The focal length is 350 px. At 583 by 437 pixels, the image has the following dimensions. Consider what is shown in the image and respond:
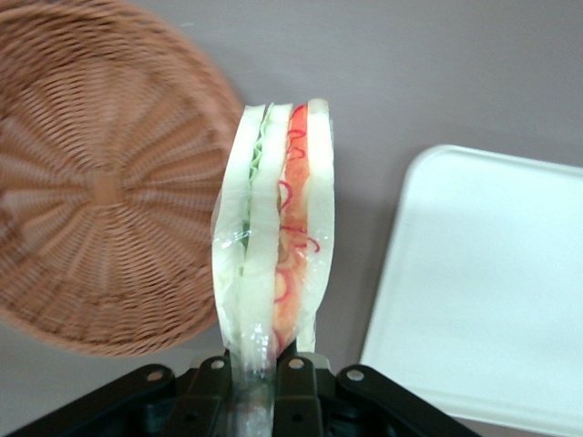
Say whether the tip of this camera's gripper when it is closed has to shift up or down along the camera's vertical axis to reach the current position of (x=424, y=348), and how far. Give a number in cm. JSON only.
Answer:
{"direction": "down", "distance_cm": 7.5}

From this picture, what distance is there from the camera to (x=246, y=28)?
29.6cm

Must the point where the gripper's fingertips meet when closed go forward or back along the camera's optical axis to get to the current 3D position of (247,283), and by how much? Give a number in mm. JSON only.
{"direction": "back", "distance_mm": 33}

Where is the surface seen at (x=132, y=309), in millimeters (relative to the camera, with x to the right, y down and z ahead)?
(-156, 84, 339)

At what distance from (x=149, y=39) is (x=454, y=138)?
257 mm

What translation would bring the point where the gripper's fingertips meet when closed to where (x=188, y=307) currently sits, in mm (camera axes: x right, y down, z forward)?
(-83, 23, 154)

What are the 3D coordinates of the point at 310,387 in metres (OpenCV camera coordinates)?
(0.005, 0.048, 0.103)

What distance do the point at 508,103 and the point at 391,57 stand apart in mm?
108

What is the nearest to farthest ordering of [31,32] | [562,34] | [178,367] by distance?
[31,32], [562,34], [178,367]

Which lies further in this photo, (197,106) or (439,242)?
(439,242)

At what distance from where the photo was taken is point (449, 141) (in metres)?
0.310

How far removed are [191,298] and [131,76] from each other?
19.9cm

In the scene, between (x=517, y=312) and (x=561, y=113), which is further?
(x=517, y=312)

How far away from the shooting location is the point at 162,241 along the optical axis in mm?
331

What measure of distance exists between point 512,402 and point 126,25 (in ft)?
1.609

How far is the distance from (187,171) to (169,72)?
0.081 m

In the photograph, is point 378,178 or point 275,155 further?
point 378,178

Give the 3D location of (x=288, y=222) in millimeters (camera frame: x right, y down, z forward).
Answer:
(-2, 0, 145)

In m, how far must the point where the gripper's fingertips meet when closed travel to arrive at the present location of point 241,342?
0.040

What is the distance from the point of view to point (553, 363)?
354mm

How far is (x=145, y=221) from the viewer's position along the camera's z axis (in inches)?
12.86

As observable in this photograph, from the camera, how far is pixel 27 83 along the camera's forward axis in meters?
0.299

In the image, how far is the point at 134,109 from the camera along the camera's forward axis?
0.991ft

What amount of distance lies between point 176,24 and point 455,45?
0.773 feet

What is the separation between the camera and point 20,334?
0.379 meters

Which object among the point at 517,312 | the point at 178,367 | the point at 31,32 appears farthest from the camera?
the point at 178,367

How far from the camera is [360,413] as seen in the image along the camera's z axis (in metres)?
0.102
